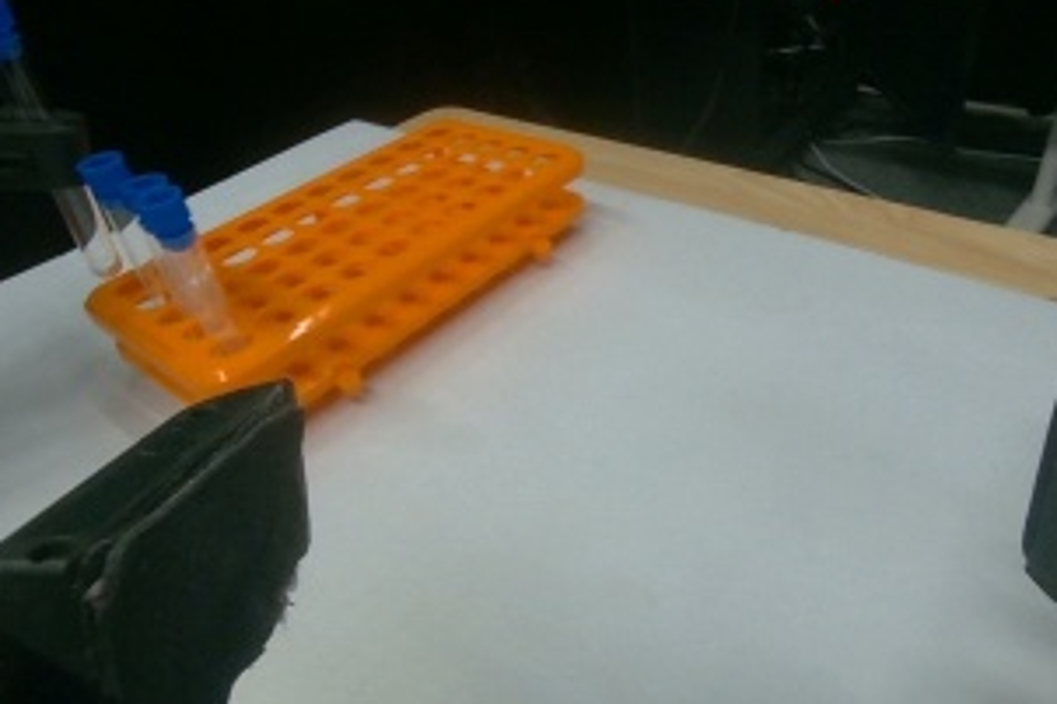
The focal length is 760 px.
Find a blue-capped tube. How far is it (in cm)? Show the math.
Pixel: (187, 278)
Opposite edges: (152, 186), (215, 342)
Apparent size = sqrt((215 - 152)**2 + (342 - 186)**2) = 168 px
True size ~ 6.6 cm
Depth = focal length * true size / apparent size = 760 * 6.6 / 168 = 29.9 cm
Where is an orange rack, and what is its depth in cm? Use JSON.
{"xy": [379, 246], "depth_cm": 37.1}
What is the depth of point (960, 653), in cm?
23.2
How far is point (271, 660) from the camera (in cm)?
25.4
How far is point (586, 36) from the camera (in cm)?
152.2
